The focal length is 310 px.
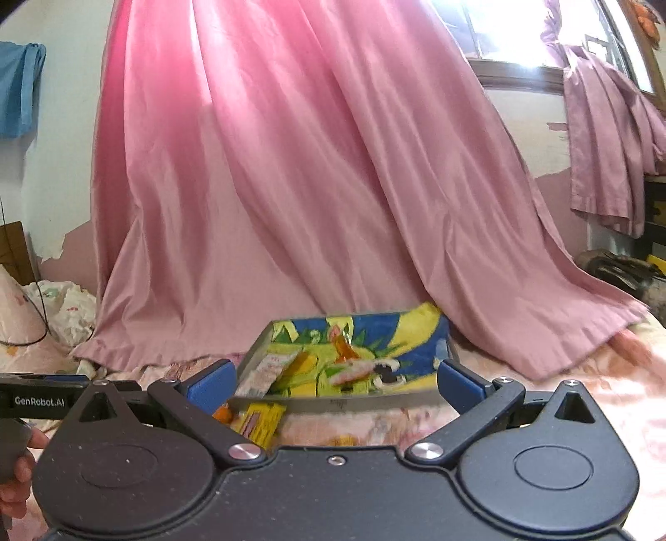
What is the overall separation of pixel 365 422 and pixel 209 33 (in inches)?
32.56

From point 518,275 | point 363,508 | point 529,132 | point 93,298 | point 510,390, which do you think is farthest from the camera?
point 93,298

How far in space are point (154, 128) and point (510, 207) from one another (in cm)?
78.5

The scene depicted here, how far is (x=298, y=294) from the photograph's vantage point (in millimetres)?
704

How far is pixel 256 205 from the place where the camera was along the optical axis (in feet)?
1.980

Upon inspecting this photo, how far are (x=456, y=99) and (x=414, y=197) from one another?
217mm

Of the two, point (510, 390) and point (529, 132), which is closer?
point (510, 390)

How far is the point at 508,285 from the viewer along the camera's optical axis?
477 mm

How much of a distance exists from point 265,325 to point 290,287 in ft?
0.343

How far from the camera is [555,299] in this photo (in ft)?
1.401

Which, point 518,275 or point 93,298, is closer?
point 518,275

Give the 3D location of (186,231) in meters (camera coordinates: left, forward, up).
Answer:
(0.358, 0.671, 0.132)

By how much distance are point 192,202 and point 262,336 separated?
372 mm

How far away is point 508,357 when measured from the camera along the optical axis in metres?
0.396

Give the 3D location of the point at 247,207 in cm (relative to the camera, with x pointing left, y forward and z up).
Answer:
(20.9, 68.9, 18.4)

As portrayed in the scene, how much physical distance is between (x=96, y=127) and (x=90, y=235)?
50.0 centimetres

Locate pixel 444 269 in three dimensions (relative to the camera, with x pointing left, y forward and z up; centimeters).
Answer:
(-19.0, 52.8, 3.0)

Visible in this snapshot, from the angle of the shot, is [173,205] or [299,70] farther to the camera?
[173,205]

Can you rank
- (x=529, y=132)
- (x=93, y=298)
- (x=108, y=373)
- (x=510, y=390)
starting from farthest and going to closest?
1. (x=93, y=298)
2. (x=529, y=132)
3. (x=108, y=373)
4. (x=510, y=390)

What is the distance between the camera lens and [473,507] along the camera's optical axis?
3.8 cm

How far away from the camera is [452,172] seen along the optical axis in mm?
522

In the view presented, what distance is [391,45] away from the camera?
484mm

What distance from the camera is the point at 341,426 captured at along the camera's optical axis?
1.237 feet
